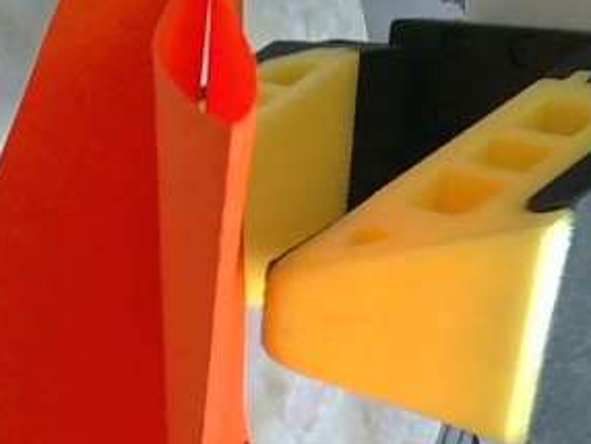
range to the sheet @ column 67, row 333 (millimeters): 105
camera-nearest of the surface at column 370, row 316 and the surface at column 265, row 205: surface at column 370, row 316
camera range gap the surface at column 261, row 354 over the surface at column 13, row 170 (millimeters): 260
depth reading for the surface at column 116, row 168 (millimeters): 112
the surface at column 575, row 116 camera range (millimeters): 131
